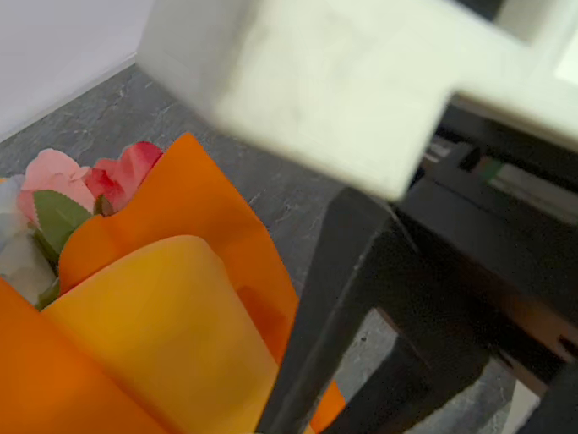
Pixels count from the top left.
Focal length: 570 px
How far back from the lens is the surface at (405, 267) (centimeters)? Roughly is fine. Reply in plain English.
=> The z-distance from the camera to the surface at (405, 267) is 13 cm.
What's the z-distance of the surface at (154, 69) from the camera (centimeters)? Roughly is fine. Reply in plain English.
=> In this image, the depth of the surface at (154, 69) is roughly 7 cm.
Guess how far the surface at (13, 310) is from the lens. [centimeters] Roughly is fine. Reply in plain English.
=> From where the picture was taken, the surface at (13, 310) is about 24 cm away.
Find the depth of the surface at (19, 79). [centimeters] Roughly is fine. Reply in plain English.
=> From the viewpoint of this photo, the surface at (19, 79) is 47 cm away.
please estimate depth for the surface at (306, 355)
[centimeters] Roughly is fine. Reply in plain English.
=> Along the camera's viewing axis, the surface at (306, 355) is 13 cm out.
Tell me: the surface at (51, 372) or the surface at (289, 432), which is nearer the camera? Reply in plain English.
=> Depth-wise, of the surface at (51, 372) and the surface at (289, 432), the nearer is the surface at (289, 432).
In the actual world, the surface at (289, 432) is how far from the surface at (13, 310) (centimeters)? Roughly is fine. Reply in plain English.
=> The surface at (289, 432) and the surface at (13, 310) are 16 cm apart.
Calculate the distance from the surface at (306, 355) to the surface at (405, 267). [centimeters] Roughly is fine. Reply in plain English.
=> The segment joining the surface at (306, 355) and the surface at (405, 267) has a length of 3 cm.
